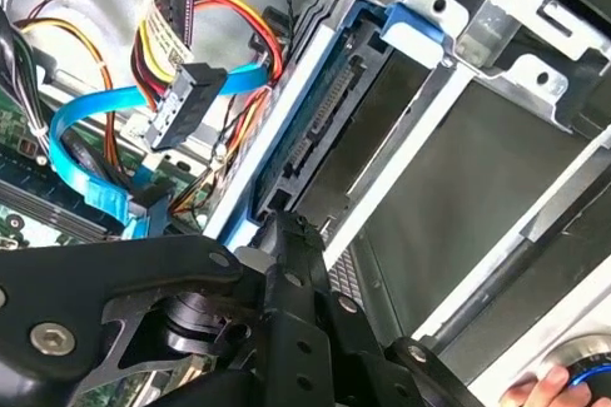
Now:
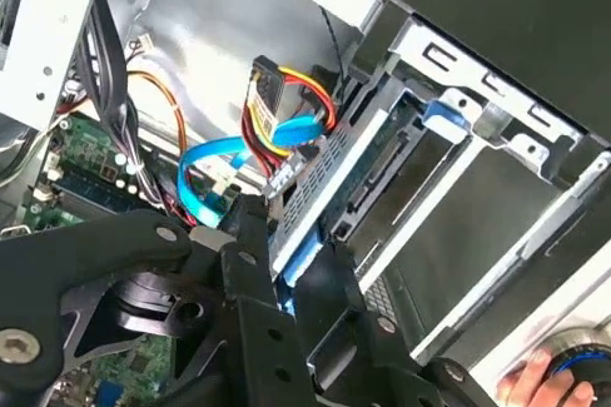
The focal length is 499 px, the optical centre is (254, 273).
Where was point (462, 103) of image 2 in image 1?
[439, 6]
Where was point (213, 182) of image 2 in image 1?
[143, 154]
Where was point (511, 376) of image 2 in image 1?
[515, 389]
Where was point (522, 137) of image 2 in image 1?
[529, 59]
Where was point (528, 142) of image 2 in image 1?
[538, 67]
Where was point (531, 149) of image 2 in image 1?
[542, 78]
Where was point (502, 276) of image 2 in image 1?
[501, 265]
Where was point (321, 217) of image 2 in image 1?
[255, 186]
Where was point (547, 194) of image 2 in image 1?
[564, 153]
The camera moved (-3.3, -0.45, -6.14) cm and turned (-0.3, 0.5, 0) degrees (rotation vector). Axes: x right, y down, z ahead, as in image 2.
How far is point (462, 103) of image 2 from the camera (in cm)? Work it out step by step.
In image 1: (439, 6)
Lens distortion: small
Without the rotation = (439, 6) rotated by (0.3, -0.5, 0) degrees = (435, 3)
Disparity in y = 3 − 103 = -100 px
Pixels from centre = 3 − 273 = -270 px
Depth = (focal length × move down − pixels from centre × move ahead) ÷ disparity = (499 × (-0.45) − (-270) × (-6.14)) ÷ (-100) = (-224.55 − 1657.8) ÷ (-100) = -1882.35 ÷ (-100) = 18.8 cm
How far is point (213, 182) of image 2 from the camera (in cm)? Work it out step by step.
In image 1: (143, 154)
Lens distortion: small
Without the rotation = (143, 154) rotated by (0.3, -0.5, 0) degrees = (138, 151)
Disparity in x = 138 − 213 = -75 px
Pixels from centre = 138 − 254 = -116 px
Depth = (focal length × move right − pixels from centre × move ahead) ÷ disparity = (499 × (-3.3) − (-116) × (-6.14)) ÷ (-75) = (-1646.7 − 712.24) ÷ (-75) = -2358.94 ÷ (-75) = 31.5 cm
